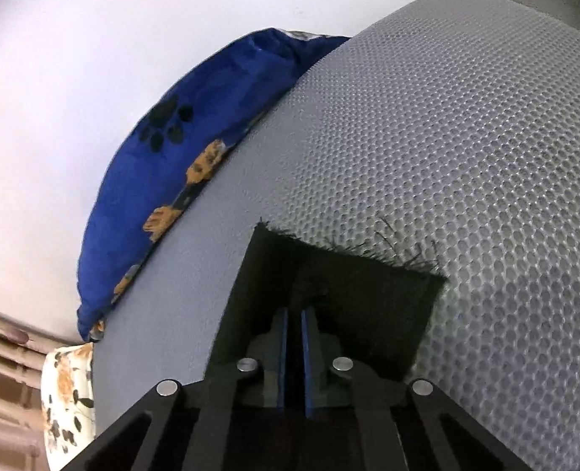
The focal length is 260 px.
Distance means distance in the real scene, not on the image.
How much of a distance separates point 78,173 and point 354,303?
46.7 cm

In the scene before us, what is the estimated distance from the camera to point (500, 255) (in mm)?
79

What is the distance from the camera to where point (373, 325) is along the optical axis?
0.109 metres

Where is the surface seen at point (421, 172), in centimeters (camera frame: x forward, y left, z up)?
(11.9, -6.7, 3.3)

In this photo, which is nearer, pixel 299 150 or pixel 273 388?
pixel 273 388

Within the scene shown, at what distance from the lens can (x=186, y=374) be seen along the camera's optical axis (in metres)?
0.192

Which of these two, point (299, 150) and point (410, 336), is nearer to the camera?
point (410, 336)

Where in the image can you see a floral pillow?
(65, 399)

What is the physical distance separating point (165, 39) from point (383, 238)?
0.330 m

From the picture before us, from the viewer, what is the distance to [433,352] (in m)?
0.085

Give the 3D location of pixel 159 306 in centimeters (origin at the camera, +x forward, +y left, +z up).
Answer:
(27.6, 15.8, -8.4)

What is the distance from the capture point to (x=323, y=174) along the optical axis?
166 mm

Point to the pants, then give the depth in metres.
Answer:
[362,293], 0.118 metres

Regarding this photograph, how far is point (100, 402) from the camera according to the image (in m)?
0.419

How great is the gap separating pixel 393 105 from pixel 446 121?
0.041 m

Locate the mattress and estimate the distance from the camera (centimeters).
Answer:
[484, 171], 9.4 centimeters

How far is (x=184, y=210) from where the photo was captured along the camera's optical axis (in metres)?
0.310

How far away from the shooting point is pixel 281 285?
0.139 meters

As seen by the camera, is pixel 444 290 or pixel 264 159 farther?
pixel 264 159

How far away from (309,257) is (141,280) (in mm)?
337
